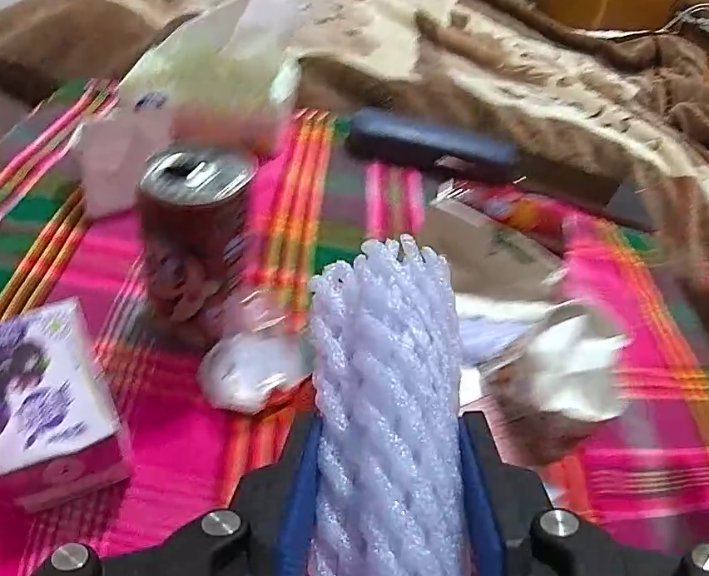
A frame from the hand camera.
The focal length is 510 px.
What's the z-distance of the surface at column 557, row 130 from the camera in centimeters? A rough figure will do. Say it as you would aloud. -> sixty-seven centimetres
What's the z-distance of the surface at column 269, row 154 from the camera in centimeters? A rough figure will do. Say it as you would aloud. -> thirty-nine centimetres
What's the z-distance of the surface at column 587, row 324 from the camera in centimeters? A rough figure will do. Say it as you would aloud. -> eighteen centimetres
What's the z-distance of the surface at column 625, row 563 from the camera in centimeters? A rough figure will do. Say it as you would aloud. -> six centimetres
What's the z-distance of the surface at column 528, row 439 from the camera in centimeters? A rough figure will do. Say it as you would aloud. -> seventeen centimetres
What's the z-distance of the surface at column 675, row 77 from the camera in centimeters? A rough figure will do. Say it as you would aloud. -> one hundred twenty-two centimetres
Guess how far the surface at column 296, row 211 is from the lens. (in centimeters) A rough figure will do. Say it as you would aloud. -> thirty-four centimetres
